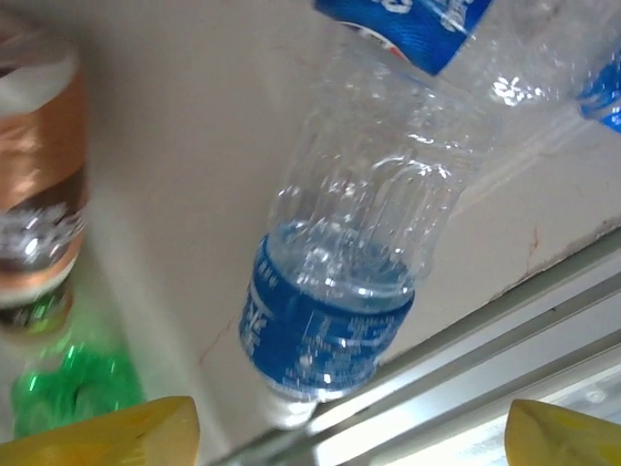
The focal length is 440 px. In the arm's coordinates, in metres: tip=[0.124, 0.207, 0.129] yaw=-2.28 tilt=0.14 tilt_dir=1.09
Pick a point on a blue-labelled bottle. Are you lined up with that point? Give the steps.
Blue-labelled bottle: pixel (351, 299)
Going straight down, the gripper lands at: (380, 273)
Error right in the image ≈ -0.009 m
Error up in the image ≈ -0.006 m
Image right, in the arm's axes = (cos(yaw), sin(yaw)) = (cos(-2.28), sin(-2.28)) = (-0.651, -0.759)
Image up, in the arm's axes = (-sin(yaw), cos(yaw)) = (0.759, -0.651)
Move = error right × image right + error up × image up = -0.009 × (-0.651, -0.759) + (-0.006) × (0.759, -0.651) = (0.001, 0.011) m
Target = tip + move = (0.124, 0.207) + (0.001, 0.011) = (0.125, 0.218) m
Distance to move = √(0.001² + 0.011²) = 0.011 m
Lined up (within 0.02 m)? 0.011 < 0.02, so yes
